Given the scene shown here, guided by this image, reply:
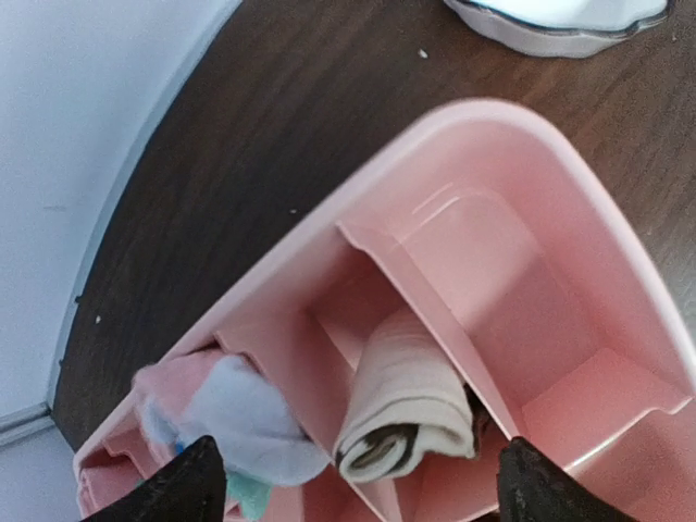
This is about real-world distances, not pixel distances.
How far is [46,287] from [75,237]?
0.06 m

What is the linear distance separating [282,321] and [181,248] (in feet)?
0.36

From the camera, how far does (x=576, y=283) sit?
14.3 centimetres

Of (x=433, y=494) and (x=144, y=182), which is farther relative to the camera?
(x=144, y=182)

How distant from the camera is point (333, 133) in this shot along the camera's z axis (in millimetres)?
187

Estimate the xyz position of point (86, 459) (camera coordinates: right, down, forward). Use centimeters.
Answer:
(-15.9, 11.0, 15.5)

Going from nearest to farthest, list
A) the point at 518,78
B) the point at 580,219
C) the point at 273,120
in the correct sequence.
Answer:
the point at 580,219 < the point at 518,78 < the point at 273,120

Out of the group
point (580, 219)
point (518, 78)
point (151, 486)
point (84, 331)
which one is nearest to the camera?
point (151, 486)

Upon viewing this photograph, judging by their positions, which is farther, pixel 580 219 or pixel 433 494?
pixel 433 494

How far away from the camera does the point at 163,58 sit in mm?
208

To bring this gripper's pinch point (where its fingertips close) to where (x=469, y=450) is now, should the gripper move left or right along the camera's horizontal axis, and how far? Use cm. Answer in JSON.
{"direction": "right", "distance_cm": 3.4}

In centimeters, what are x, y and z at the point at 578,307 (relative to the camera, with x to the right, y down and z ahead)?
(10.7, 1.7, 15.6)

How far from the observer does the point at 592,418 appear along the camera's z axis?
0.11 metres

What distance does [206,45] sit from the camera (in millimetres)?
212

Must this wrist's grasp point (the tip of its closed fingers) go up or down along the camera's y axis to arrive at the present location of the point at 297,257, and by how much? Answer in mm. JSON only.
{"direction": "up", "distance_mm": 57}

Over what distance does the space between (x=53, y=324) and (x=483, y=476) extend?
394 mm

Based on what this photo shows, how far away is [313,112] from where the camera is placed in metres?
0.19

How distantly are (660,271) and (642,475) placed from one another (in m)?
0.12

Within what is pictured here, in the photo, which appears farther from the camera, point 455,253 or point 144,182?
point 144,182

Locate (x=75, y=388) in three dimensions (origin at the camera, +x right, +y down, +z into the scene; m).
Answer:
(-0.282, 0.116, 0.279)

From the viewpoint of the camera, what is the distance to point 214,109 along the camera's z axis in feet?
0.68

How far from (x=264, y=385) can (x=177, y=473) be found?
0.166 feet

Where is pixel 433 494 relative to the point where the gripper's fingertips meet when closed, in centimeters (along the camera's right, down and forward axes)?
(3.3, 4.7, 5.0)

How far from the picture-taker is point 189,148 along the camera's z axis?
216 millimetres

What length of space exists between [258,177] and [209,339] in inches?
4.41

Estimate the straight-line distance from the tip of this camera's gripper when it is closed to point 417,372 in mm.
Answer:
36

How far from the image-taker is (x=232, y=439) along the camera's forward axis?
10.1 centimetres
